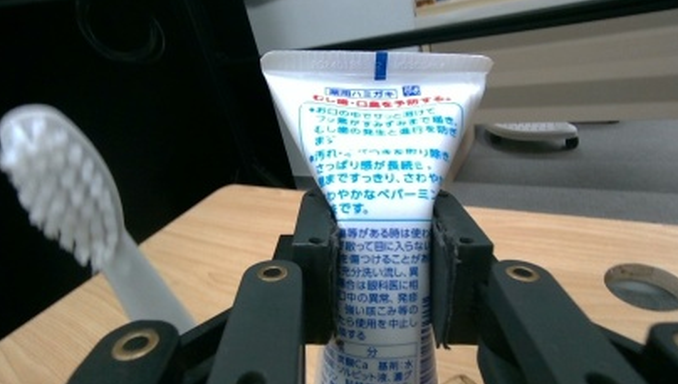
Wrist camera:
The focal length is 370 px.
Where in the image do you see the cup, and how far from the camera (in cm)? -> Not in the image.
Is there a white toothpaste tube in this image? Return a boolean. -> True
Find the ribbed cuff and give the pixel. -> No ribbed cuff in this image.
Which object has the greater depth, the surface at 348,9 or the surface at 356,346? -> surface at 348,9
